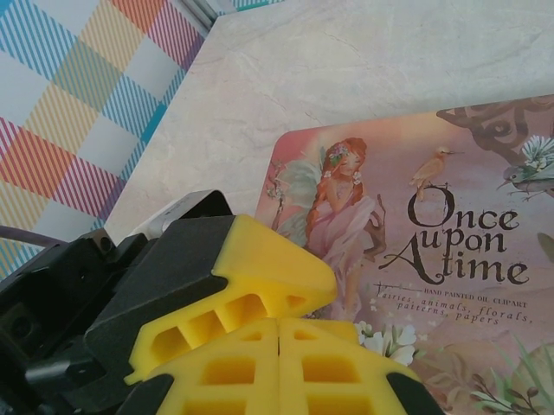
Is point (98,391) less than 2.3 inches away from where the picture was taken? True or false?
false

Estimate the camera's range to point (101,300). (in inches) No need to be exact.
4 inches

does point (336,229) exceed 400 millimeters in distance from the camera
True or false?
false

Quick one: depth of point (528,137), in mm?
187 millimeters

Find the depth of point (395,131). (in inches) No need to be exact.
9 inches

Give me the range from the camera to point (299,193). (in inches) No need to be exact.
10 inches

